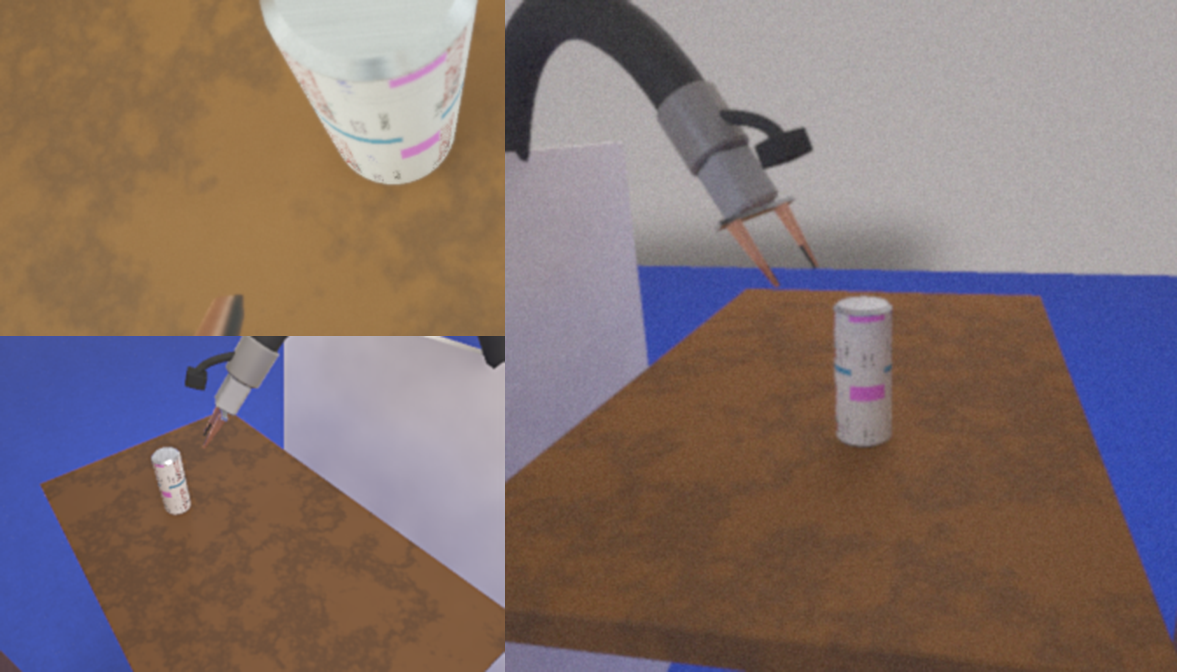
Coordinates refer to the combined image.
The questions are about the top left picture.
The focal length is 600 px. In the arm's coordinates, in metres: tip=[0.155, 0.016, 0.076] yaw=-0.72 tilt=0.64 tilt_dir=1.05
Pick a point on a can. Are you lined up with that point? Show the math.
Can: pixel (376, 23)
Spot straight below the gripper: (412, 304)
Error right in the image ≈ -0.003 m
Error up in the image ≈ 0.060 m
Image right, in the arm's axes = (cos(yaw), sin(yaw)) = (cos(-0.72), sin(-0.72)) = (0.752, -0.659)
Image up, in the arm's axes = (-sin(yaw), cos(yaw)) = (0.659, 0.752)
Move = error right * image right + error up * image up = -0.003 * (0.752, -0.659) + 0.060 * (0.659, 0.752) = (0.037, 0.047) m
New position = tip + move = (0.155, 0.016) + (0.037, 0.047) = (0.192, 0.063) m
Distance to move = sqrt(0.037^2 + 0.047^2) = 0.060 m
Lined up (within 0.02 m)? 0.060 >= 0.02, so no
